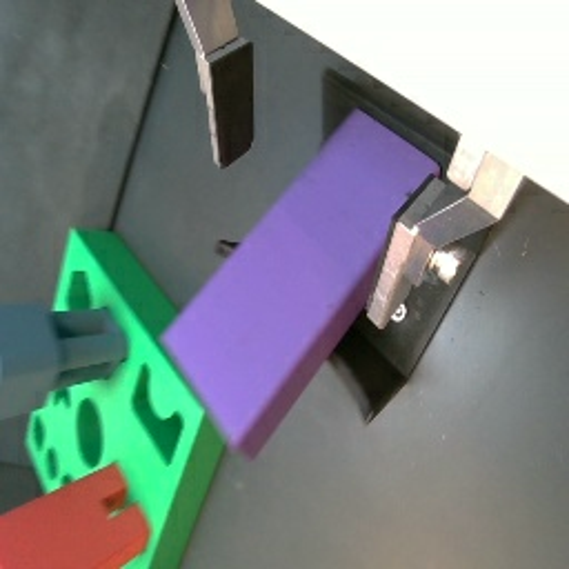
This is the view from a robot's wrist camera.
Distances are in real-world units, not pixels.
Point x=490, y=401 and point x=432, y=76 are 19cm apart.
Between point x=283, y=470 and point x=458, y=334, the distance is 16cm.
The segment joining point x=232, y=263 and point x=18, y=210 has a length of 33cm.
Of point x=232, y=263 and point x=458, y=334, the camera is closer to point x=232, y=263.
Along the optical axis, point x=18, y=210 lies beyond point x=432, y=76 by 31cm.
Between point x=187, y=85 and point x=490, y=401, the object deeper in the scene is point x=187, y=85.
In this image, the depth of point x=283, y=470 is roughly 28cm.
